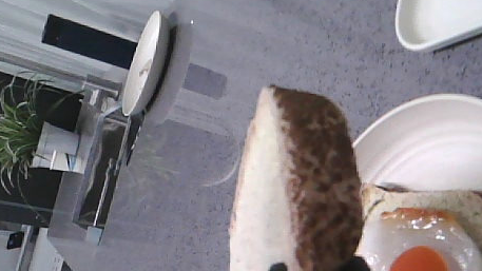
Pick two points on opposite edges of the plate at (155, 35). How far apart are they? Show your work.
True size ≈ 20.3 cm
Edges: (130, 115), (163, 16)
Apparent size = √((163 - 130)² + (115 - 16)²) = 104 px
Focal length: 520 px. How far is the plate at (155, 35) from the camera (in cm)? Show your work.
Distance from the camera = focal length · true size / apparent size = 520 · 20.3 / 104 = 101.5 cm
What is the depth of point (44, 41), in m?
1.207
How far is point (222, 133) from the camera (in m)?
0.595
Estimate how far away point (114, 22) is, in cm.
125.7
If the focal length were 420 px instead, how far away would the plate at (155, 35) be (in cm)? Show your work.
Distance from the camera = focal length · true size / apparent size = 420 · 20.3 / 104 = 82.0 cm
